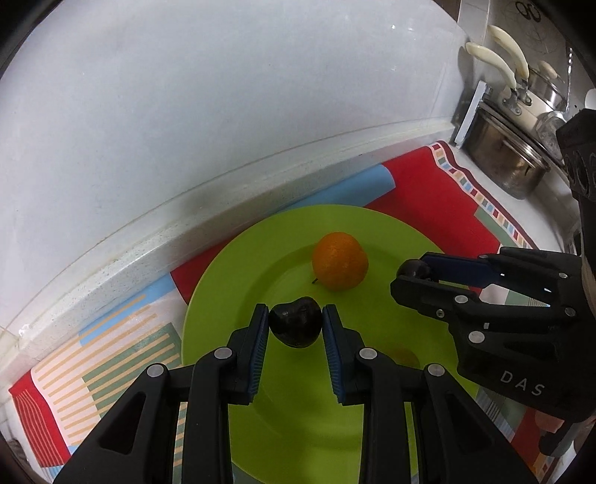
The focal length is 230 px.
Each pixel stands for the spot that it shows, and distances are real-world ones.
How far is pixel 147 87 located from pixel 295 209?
0.468ft

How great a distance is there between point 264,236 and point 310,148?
86 millimetres

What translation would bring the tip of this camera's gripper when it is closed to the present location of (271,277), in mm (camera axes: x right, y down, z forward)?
(-17, -17, 32)

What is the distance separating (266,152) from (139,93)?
0.339ft

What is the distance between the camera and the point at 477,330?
0.066 metres

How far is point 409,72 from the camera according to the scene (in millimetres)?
170

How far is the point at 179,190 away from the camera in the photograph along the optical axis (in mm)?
135

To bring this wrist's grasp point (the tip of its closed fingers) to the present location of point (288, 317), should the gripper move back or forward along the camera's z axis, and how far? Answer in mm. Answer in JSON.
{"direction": "back", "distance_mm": 23}

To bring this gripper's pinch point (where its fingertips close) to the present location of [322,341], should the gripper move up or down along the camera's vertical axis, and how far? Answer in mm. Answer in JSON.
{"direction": "down", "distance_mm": 24}

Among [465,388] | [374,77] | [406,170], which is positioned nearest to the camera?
[465,388]

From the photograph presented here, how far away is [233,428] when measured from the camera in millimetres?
99

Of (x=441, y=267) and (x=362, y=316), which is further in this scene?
(x=362, y=316)

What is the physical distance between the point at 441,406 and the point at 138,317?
7.15 inches

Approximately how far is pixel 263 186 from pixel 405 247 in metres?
0.126

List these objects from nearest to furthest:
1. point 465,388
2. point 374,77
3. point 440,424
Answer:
point 440,424
point 465,388
point 374,77

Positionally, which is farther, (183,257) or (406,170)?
(406,170)

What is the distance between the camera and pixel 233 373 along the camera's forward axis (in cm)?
7.0

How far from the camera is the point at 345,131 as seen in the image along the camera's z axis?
0.632 ft

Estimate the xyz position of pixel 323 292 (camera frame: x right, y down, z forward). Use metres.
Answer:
(0.020, 0.029, 0.163)

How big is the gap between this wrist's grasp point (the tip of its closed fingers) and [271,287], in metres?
0.036

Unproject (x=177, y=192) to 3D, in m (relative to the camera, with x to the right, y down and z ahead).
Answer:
(-0.078, -0.040, 0.134)

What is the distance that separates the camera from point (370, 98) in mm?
175

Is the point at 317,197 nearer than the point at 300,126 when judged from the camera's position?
No

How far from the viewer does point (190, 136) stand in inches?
4.41

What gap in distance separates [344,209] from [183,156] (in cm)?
13.3

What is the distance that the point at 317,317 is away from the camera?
0.365 ft

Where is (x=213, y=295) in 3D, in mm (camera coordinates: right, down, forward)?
(-54, 28, 143)
